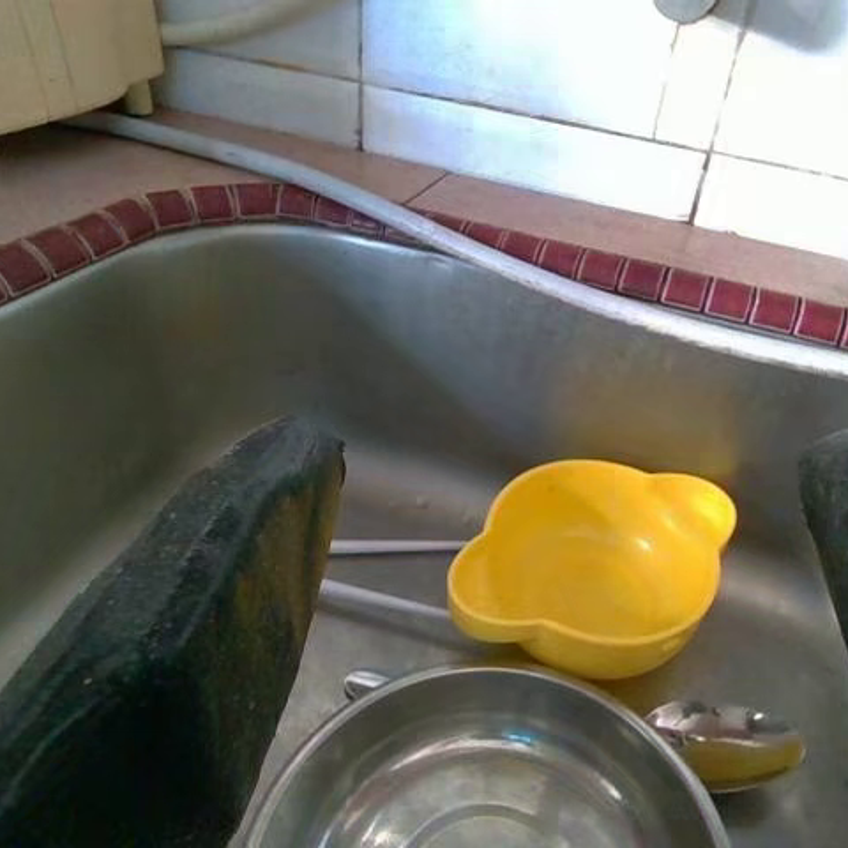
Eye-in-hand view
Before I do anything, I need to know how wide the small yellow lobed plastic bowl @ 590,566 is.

4.2 inches

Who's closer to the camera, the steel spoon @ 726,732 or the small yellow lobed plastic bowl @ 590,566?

the steel spoon

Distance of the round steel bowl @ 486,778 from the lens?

11.2 inches

